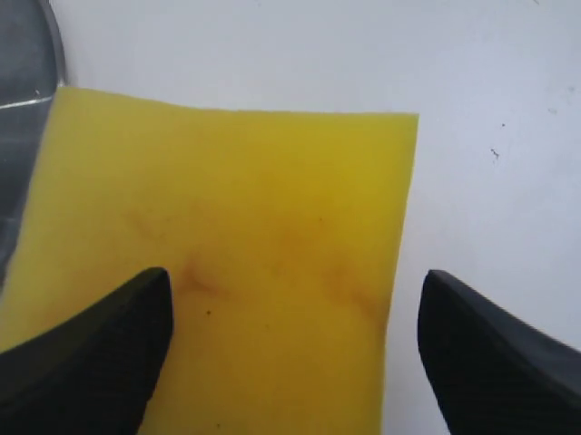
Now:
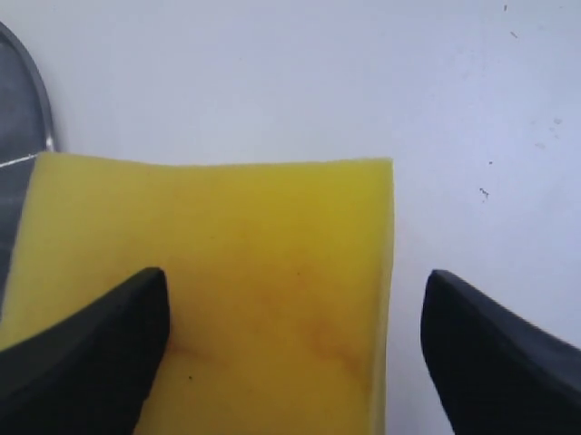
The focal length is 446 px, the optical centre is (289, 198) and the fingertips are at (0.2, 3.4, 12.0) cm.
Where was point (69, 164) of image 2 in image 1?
[88, 100]
